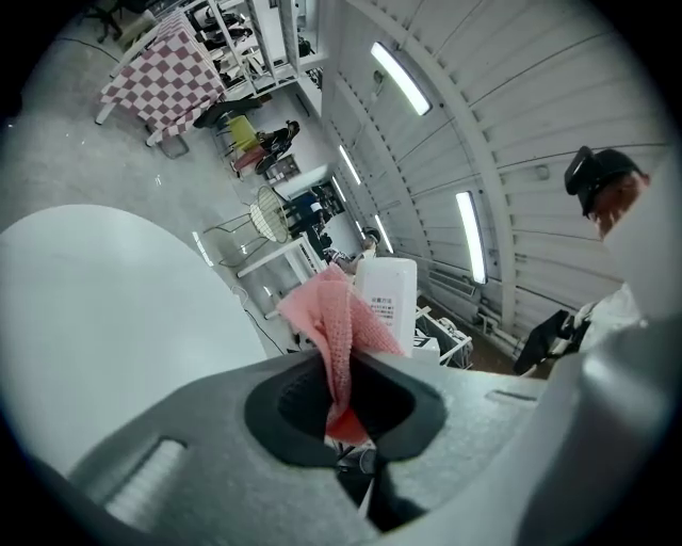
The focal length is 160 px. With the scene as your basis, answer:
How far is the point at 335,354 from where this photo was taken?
0.09 metres

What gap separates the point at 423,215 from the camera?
2.96 m

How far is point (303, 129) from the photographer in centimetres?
356.1

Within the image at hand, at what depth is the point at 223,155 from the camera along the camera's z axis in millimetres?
2140

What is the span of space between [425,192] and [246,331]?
10.547 feet

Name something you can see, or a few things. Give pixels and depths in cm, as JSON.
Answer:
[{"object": "pink cloth", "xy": [336, 320], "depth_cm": 9.7}]

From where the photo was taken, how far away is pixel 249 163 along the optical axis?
2.55 m

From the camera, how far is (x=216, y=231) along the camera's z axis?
4.474 feet

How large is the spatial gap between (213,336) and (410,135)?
3287 mm

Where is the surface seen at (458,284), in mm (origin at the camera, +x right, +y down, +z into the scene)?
(2127, 301, 2503)

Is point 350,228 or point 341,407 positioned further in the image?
point 350,228

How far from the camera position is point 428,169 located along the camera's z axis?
220.3 cm

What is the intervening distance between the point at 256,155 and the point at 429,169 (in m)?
3.05

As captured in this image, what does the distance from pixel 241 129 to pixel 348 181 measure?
276.7 centimetres

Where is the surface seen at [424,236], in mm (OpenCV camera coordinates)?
(1812, -668, 3190)

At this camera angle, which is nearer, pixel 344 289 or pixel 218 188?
pixel 344 289

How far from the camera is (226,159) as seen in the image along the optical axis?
2.22 metres

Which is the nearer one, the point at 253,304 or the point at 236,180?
the point at 253,304
